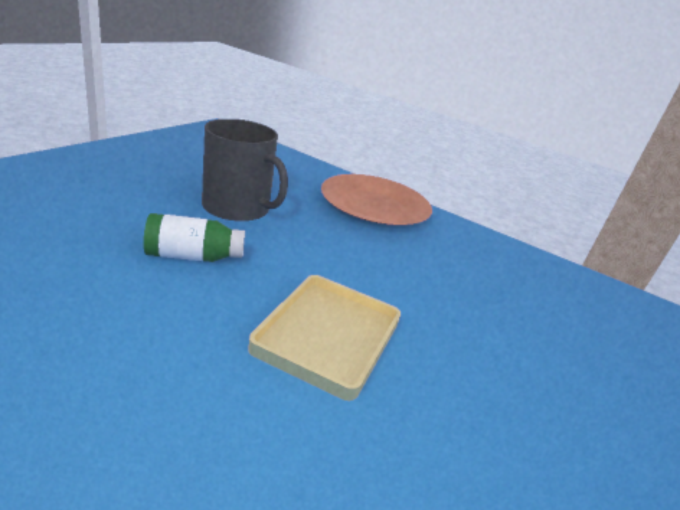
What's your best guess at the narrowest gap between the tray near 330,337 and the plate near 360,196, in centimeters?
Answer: 15.8
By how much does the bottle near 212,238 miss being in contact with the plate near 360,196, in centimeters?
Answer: 16.7
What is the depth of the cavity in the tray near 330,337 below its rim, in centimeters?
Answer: 1.1
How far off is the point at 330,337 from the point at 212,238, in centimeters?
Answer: 16.1
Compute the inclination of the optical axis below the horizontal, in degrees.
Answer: 31
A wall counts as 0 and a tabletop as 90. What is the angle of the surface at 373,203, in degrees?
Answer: 90
